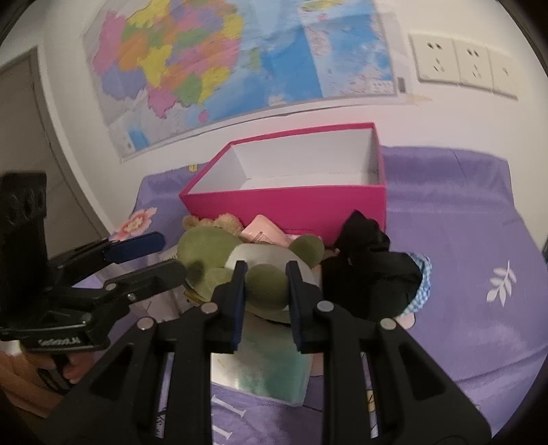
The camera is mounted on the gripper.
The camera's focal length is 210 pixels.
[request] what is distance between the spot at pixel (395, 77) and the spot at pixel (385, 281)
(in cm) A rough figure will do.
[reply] I get 32 centimetres.
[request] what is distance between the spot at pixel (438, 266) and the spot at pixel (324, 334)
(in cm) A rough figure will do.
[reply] I get 21 centimetres.
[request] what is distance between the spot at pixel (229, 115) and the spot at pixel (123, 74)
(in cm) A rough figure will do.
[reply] I get 42 centimetres.
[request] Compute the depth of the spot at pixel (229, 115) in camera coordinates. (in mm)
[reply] Estimated at 413 millimetres.
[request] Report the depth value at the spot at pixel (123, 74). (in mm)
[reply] About 425 millimetres from the camera.
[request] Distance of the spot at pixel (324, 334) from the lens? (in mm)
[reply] I'd say 68 millimetres.
